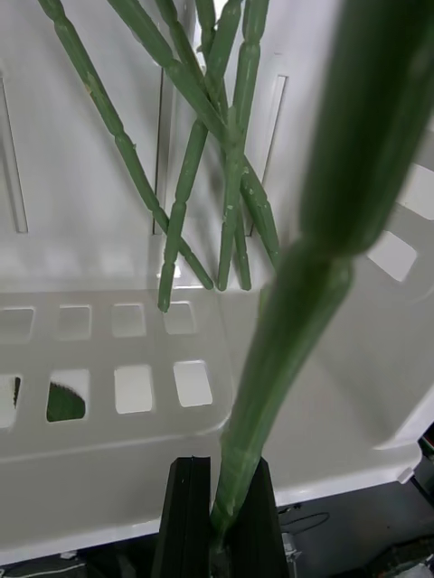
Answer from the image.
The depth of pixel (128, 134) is 14.2 cm.
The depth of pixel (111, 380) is 14.7 cm.
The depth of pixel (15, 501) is 10.9 cm.
